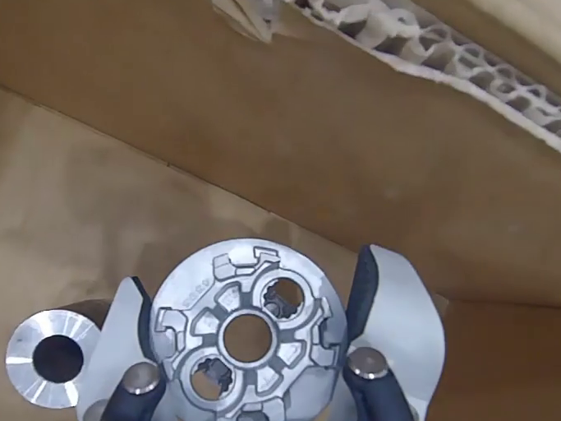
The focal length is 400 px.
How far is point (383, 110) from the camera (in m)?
0.083
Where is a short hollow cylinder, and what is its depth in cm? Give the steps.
Pixel: (49, 358)
Edge pixels: (33, 403), (64, 307)
Apparent size = sqrt((64 - 33)^2 + (403 - 307)^2) = 101 px
Real size: about 3.7 cm
Depth = focal length * real size / apparent size = 400 * 3.7 / 101 = 14.7 cm
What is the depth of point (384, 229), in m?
0.158
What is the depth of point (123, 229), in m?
0.202
